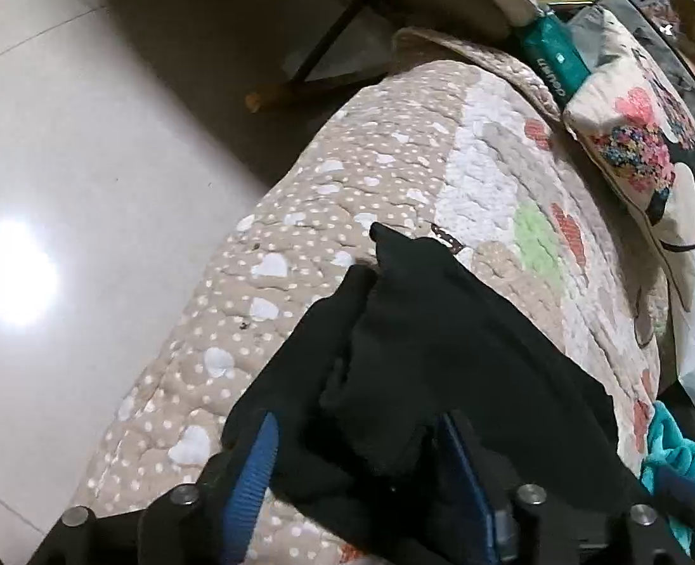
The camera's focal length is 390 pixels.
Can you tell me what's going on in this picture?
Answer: A gripper with blue pads is positioned over a crumpled piece of black clothing or cloth lying on a patterned quilted cover, with a pale shiny floor to the left and a floral cushion at the upper right.
Are the camera and the surface at 30,210 less than 200 mm apart?
Answer: No
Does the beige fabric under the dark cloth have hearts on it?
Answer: Yes, white hearts.
If I drew a straight line from the quilt @ 361,174 to the surface at 572,337, how long would it be? [millimeters] No need to be exact.
Answer: 241 mm
Are the camera and the surface at 642,155 separated by more than 800 mm?
Answer: No
checking depth order, the quilt @ 361,174 or the surface at 80,318 nearer the camera?
Answer: The quilt @ 361,174
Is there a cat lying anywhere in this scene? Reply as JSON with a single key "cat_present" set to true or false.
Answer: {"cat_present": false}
